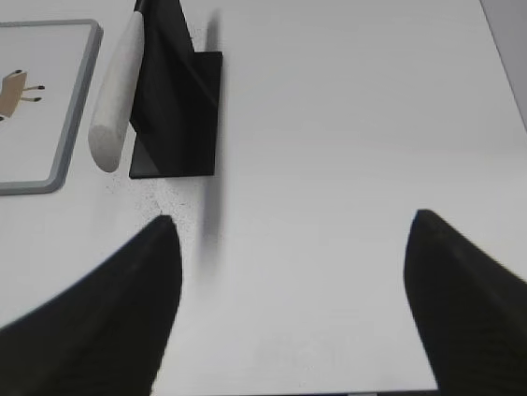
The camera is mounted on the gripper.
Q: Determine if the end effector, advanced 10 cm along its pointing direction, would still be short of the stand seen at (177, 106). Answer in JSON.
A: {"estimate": true}
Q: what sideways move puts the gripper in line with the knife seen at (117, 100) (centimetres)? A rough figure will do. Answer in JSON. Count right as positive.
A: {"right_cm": -11}
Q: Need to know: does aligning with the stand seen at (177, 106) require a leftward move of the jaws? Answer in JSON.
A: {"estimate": true}
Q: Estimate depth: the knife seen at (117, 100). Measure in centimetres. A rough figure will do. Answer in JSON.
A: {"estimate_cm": 30}
